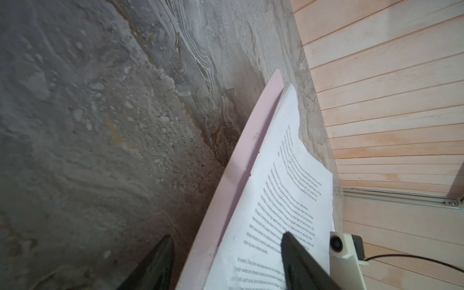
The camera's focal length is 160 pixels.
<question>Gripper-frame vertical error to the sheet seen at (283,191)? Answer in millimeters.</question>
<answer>You'd move 32 millimeters down.</answer>
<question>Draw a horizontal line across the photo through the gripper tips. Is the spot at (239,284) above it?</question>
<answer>No.</answer>
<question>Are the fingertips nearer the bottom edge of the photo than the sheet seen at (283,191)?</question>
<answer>Yes.</answer>
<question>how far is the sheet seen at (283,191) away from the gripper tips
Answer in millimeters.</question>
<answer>I'd put it at 106 millimeters.</answer>
